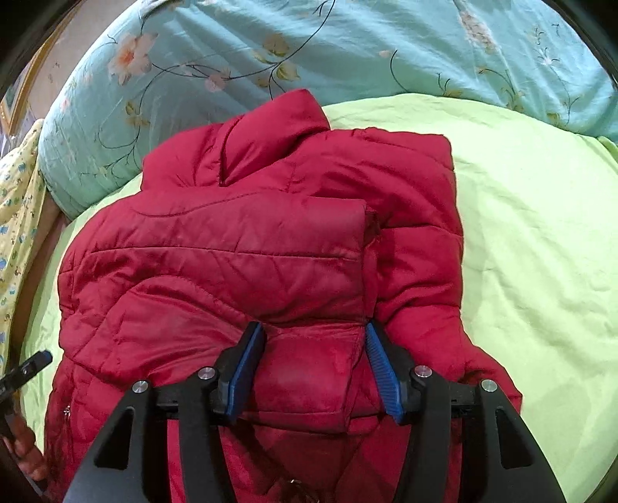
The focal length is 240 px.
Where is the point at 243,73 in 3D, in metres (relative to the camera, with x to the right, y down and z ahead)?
(-0.099, -0.271, 0.246)

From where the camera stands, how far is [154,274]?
12.2cm

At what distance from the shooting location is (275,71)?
24.6cm

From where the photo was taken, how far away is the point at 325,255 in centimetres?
9.8

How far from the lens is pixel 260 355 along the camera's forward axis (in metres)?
0.099

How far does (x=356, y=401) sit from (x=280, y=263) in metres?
0.068

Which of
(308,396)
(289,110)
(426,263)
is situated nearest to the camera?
(308,396)

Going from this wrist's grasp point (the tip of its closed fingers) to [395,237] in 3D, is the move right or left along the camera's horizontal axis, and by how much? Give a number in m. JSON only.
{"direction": "right", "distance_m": 0.041}

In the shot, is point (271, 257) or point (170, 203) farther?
point (170, 203)

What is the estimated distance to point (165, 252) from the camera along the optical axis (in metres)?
0.118

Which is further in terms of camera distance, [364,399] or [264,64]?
[264,64]

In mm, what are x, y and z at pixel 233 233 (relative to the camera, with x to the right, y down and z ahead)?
(-38, -15, 109)

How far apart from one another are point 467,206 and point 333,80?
0.246 meters

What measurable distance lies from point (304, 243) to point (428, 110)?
281mm

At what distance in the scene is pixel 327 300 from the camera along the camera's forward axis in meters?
0.101

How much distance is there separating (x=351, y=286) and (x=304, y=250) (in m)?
0.025

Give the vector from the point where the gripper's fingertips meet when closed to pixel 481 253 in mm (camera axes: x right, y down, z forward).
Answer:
(122, -45, 14)

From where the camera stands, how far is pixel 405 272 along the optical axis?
0.109 metres

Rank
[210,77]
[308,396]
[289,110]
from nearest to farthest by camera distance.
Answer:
[308,396] < [289,110] < [210,77]

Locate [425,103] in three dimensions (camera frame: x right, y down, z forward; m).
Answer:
(0.151, -0.217, 0.239)

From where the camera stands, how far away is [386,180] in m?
0.115

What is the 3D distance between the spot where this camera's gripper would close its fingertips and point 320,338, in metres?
0.024

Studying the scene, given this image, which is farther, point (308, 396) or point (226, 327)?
point (226, 327)

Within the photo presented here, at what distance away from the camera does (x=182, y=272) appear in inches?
4.59

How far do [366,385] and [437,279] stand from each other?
0.199 feet

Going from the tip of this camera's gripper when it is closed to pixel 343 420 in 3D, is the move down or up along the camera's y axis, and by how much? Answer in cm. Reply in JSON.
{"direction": "down", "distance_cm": 2.6}

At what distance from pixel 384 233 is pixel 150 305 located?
13.9 cm
